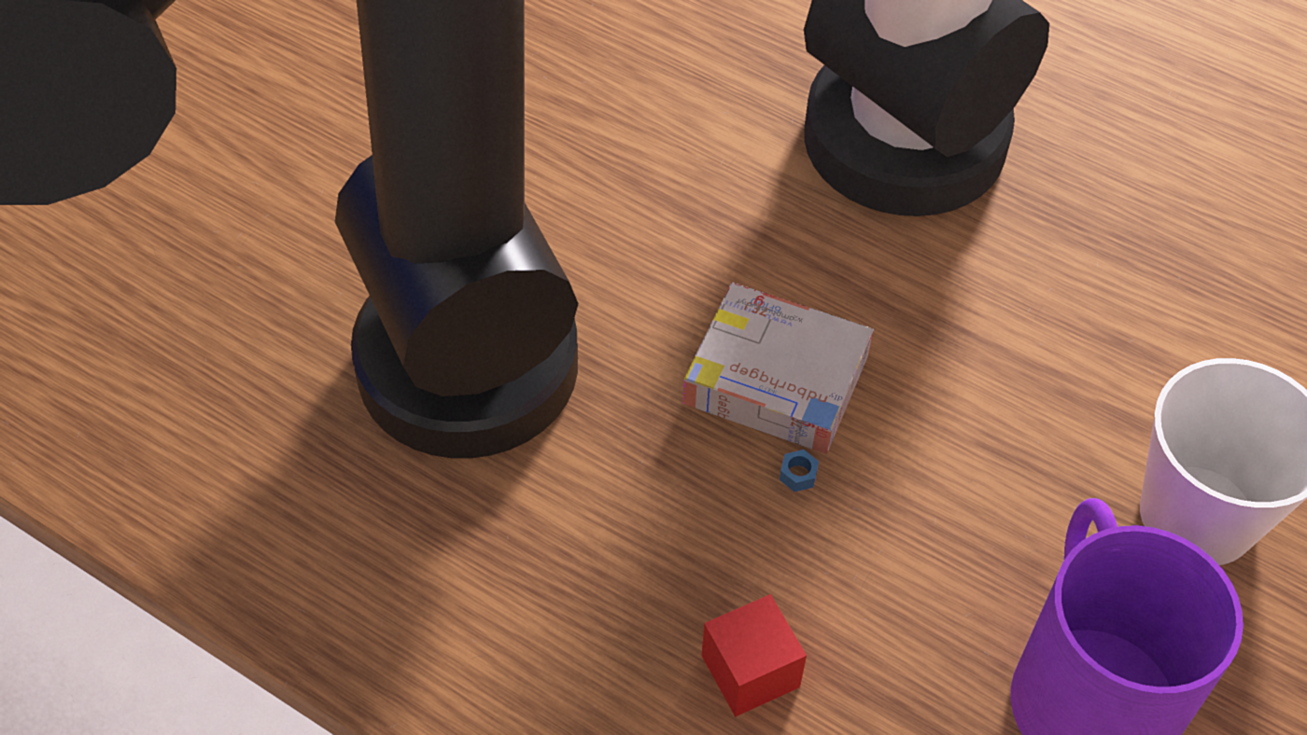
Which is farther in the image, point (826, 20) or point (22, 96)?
point (826, 20)

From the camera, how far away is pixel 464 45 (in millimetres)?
727

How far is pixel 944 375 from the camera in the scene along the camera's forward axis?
0.981 meters

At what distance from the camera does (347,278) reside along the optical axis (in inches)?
39.97

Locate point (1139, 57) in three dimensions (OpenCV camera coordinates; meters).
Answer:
(0.324, -0.207, 1.133)

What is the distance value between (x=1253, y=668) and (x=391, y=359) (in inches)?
19.14

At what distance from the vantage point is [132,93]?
612mm

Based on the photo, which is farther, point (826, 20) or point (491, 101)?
point (826, 20)

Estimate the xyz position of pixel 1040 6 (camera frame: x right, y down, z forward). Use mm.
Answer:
(264, -247, 1160)

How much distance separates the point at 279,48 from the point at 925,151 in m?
0.431

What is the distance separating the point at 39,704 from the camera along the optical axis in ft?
5.119

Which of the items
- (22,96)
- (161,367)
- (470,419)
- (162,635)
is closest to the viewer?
(22,96)

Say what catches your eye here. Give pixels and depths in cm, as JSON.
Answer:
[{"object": "box", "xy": [778, 367], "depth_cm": 95.1}, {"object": "nut", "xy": [799, 461], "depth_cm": 94.0}]

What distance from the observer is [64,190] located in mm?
633

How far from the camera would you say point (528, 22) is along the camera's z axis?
44.99 inches

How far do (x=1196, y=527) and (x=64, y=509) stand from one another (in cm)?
60.1

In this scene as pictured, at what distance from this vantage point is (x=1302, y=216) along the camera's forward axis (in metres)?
1.055

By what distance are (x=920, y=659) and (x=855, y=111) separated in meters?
0.352
